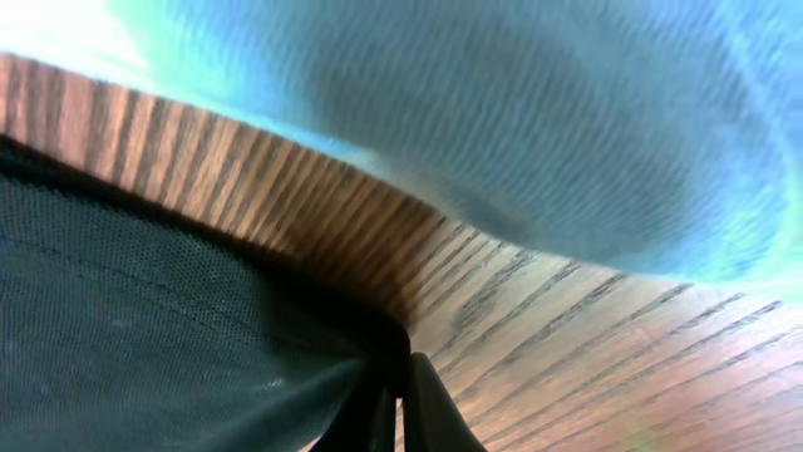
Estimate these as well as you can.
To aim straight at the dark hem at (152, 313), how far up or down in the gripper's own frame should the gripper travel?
To bring the jaws onto the dark hem at (152, 313) vertically in the wrist view, the gripper should travel 1.1 cm up.
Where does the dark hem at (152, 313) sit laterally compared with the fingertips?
Measured sideways from the fingers, the position of the dark hem at (152, 313) is 5.9 cm to the left.
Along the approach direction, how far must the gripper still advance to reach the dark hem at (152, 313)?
Measured along the approach axis, the fingertips are short of the dark hem at (152, 313) by 0.8 cm.
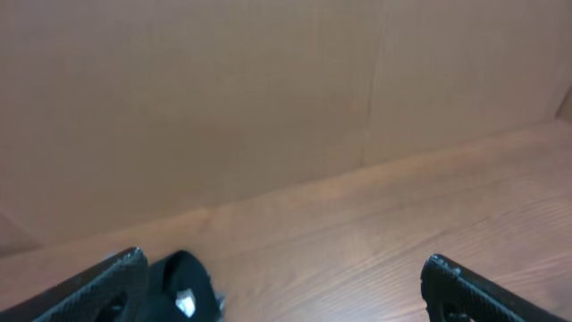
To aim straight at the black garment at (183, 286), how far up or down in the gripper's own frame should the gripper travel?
To bring the jaws onto the black garment at (183, 286) vertically in the wrist view, the gripper should travel 30.9 cm down.
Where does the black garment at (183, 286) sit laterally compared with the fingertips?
Measured sideways from the fingers, the position of the black garment at (183, 286) is 16.5 cm to the left.
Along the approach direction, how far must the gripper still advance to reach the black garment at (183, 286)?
Measured along the approach axis, the fingertips are short of the black garment at (183, 286) by 25.5 cm.
